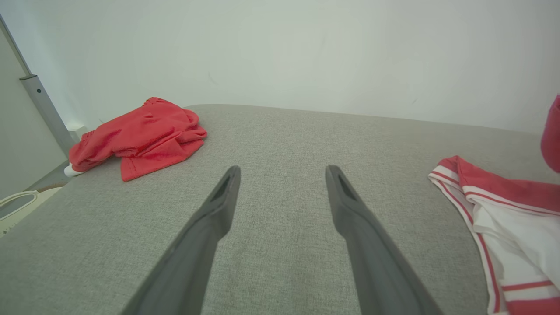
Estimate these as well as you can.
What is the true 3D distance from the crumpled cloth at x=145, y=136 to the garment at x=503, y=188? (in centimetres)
approximately 43 centimeters

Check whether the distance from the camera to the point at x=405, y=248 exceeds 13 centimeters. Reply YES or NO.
YES

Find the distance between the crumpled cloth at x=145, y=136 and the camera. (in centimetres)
approximately 28 centimeters

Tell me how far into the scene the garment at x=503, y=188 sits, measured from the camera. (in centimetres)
approximately 21 centimeters

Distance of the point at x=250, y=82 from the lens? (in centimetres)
approximately 61 centimeters

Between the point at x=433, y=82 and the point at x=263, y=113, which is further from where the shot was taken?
the point at x=433, y=82

